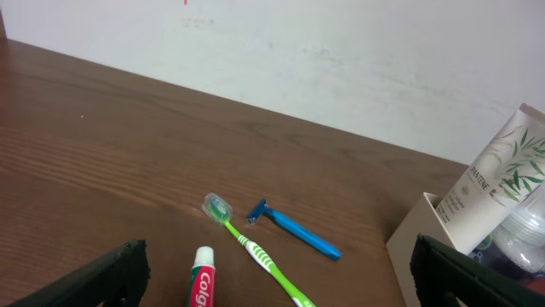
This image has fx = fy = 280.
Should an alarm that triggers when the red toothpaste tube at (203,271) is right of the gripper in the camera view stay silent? yes
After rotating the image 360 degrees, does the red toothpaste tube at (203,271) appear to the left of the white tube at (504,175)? yes
